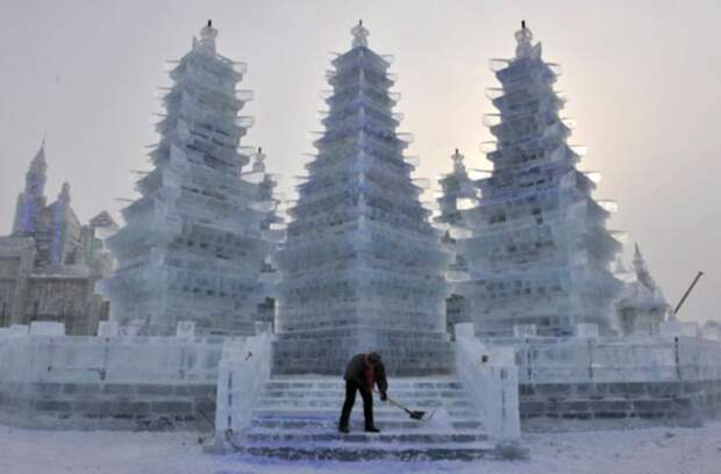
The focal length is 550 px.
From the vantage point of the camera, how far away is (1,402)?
1570 cm

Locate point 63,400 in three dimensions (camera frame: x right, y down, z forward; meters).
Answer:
(-7.76, 4.27, 14.35)

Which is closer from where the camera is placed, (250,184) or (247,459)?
(247,459)

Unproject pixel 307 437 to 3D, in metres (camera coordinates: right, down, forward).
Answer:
(-1.08, 4.11, 11.26)

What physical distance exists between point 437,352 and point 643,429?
380 inches

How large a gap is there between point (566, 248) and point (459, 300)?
9422 millimetres

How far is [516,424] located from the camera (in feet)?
35.2

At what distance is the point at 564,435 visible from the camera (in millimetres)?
13820

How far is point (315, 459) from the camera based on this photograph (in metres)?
10.4

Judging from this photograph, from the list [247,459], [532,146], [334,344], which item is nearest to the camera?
[247,459]

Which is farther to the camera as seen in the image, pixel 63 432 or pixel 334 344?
pixel 334 344

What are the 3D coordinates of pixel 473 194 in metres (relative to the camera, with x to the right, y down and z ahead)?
(5.86, -2.19, 28.41)

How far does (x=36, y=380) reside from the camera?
14625 mm

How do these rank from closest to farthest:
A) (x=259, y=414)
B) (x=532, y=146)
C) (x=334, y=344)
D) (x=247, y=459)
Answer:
(x=247, y=459)
(x=259, y=414)
(x=334, y=344)
(x=532, y=146)

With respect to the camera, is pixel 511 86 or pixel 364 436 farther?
pixel 511 86

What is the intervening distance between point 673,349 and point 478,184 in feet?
42.7

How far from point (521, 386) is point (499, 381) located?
406 centimetres

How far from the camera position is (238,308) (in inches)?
979

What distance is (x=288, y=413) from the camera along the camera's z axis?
12719 mm

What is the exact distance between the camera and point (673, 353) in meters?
15.4

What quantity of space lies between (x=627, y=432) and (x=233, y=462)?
9.98 m

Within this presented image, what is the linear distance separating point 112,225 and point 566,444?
23.0 metres

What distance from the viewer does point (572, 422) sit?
14539 mm
